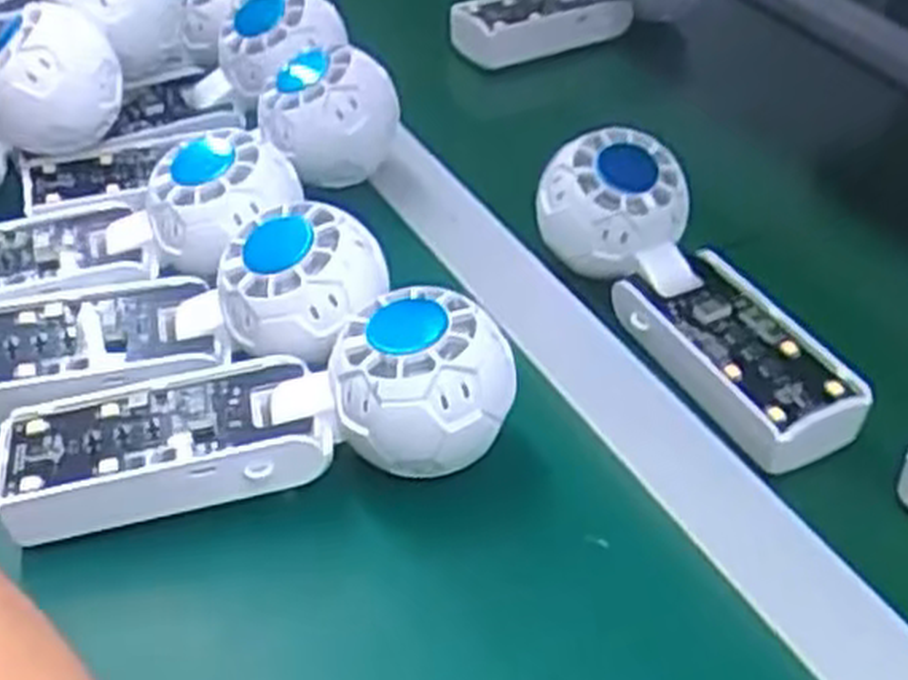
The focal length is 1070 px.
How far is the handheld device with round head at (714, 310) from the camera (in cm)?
42.7
